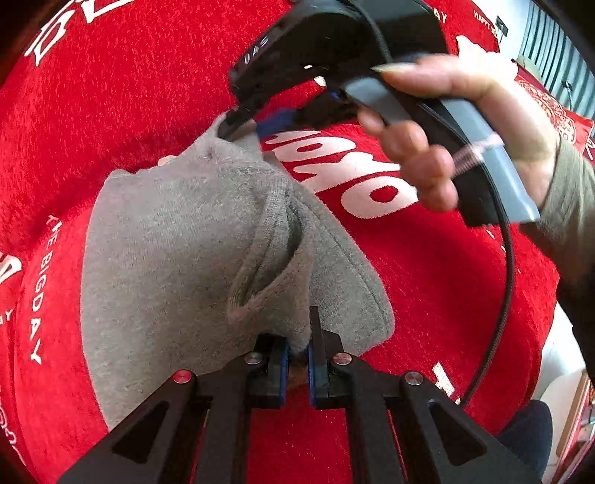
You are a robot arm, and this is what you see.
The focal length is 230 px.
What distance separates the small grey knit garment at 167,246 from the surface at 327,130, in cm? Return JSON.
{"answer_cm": 34.2}
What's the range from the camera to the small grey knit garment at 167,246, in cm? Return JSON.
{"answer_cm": 12.6}
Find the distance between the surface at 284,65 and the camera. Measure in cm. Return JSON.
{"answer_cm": 9.8}
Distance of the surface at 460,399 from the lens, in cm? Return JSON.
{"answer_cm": 12.0}
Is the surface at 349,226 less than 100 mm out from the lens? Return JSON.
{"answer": false}
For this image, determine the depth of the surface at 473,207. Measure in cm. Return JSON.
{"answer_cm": 8.1}
